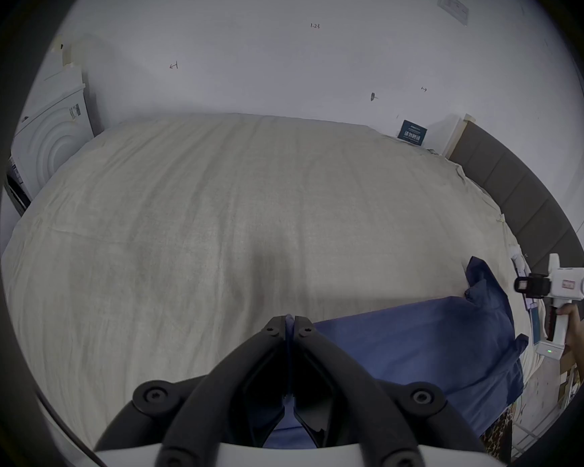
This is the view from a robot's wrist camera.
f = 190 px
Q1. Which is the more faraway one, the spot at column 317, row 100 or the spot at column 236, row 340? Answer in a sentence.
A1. Of the spot at column 317, row 100 and the spot at column 236, row 340, the one with the larger depth is the spot at column 317, row 100.

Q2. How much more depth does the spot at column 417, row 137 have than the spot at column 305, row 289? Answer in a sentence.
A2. The extra depth of the spot at column 417, row 137 over the spot at column 305, row 289 is 0.607 meters.

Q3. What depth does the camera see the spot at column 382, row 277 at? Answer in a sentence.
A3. The distance between the camera and the spot at column 382, row 277 comes out to 0.278 meters.

